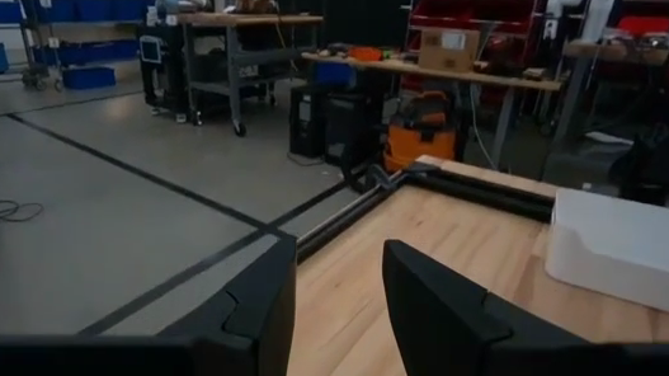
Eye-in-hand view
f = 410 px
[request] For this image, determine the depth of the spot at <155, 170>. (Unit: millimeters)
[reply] 3011 millimeters
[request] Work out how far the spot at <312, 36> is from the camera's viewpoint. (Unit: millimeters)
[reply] 4355 millimeters
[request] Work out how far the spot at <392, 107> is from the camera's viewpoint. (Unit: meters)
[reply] 3.660 meters
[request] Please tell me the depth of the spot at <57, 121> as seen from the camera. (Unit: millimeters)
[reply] 3961 millimeters
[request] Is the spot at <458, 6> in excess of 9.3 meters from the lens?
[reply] nope
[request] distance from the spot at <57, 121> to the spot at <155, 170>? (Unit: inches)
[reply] 71.4 inches
